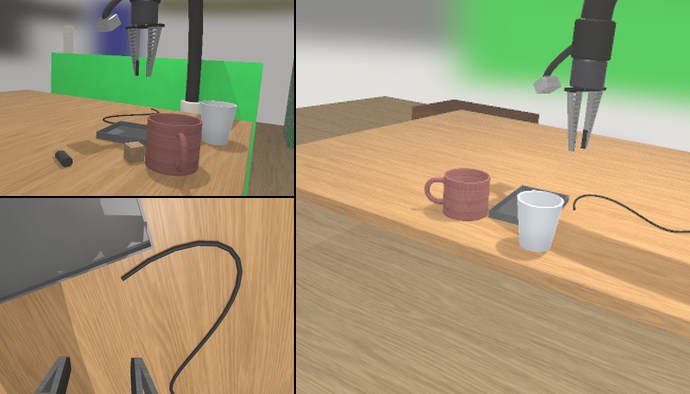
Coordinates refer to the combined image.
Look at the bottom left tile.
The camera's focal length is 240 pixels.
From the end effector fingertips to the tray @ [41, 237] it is 146 millimetres.
